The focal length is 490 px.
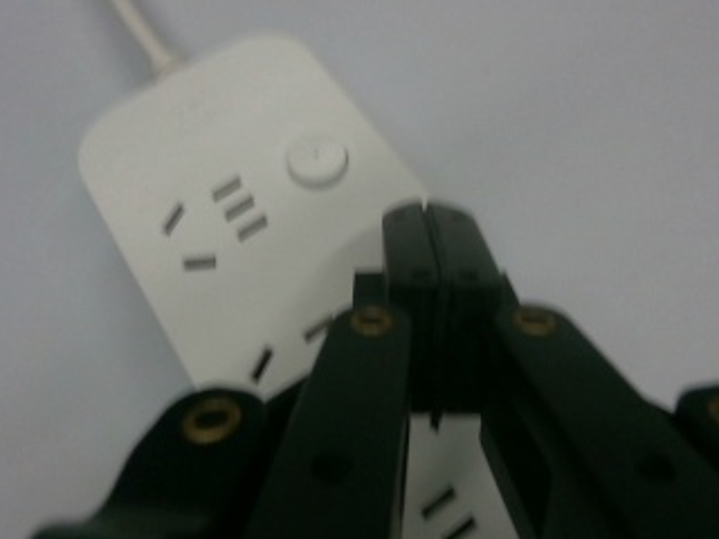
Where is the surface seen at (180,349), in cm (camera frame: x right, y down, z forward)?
(-3.9, 1.7, 10.9)

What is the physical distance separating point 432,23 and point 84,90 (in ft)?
0.407

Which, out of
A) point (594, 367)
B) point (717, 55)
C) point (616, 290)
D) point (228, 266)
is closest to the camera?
point (594, 367)

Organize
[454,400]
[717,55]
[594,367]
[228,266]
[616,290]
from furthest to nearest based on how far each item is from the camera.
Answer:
1. [717,55]
2. [616,290]
3. [228,266]
4. [454,400]
5. [594,367]

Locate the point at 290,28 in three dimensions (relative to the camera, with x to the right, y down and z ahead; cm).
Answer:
(-2.5, -8.8, 17.8)

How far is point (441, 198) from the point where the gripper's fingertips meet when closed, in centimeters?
4.6

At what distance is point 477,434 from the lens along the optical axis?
8.6cm

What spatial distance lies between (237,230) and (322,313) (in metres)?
0.029

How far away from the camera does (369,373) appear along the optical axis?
66 millimetres

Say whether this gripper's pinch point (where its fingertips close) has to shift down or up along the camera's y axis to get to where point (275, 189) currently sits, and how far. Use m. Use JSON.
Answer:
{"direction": "up", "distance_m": 0.021}

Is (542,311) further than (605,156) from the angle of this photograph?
No

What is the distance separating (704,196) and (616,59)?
0.057m

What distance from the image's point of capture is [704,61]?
16.0 centimetres

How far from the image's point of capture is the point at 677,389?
0.408 ft

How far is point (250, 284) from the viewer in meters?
0.112

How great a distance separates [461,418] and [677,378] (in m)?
0.077

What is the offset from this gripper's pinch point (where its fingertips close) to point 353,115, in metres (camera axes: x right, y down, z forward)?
(-0.018, -0.042, 0.015)

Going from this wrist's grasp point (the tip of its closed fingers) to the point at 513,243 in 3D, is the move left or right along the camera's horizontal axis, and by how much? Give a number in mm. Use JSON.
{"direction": "right", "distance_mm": 29}

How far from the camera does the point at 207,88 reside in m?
0.131

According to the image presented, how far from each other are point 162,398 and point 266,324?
48mm

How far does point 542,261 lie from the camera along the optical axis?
0.140 m

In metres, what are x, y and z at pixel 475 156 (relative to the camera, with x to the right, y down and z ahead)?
(0.037, -0.036, 0.154)

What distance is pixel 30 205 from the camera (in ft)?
0.524

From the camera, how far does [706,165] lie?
146 mm

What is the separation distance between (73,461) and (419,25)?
0.174 metres

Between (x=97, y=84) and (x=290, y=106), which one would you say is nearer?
(x=290, y=106)
